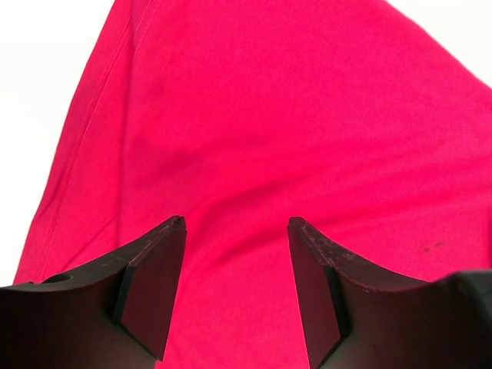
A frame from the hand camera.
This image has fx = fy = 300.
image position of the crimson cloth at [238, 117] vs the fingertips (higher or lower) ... higher
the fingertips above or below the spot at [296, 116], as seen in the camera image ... below
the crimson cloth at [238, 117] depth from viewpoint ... 23.9 cm
